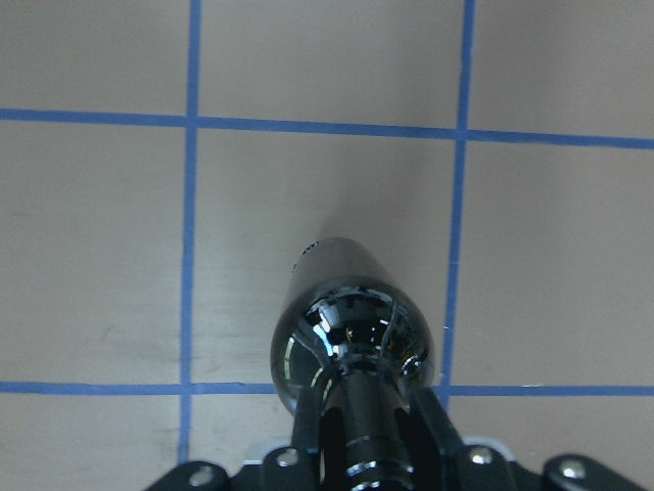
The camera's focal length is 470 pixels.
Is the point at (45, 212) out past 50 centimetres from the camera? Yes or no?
no
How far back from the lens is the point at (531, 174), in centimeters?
44
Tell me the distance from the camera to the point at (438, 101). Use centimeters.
43
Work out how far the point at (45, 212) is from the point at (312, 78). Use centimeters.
26
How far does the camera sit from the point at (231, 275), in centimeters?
43
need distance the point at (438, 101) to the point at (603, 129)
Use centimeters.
16
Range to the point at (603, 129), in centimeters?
44
